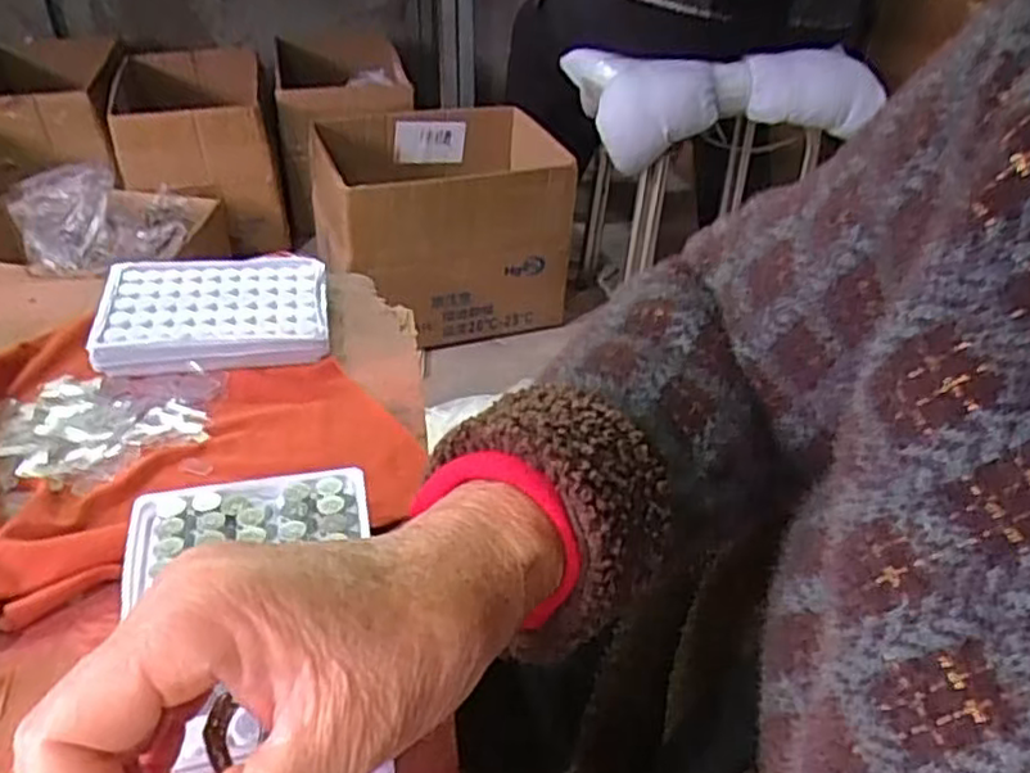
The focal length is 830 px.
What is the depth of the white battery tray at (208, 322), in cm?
50.9
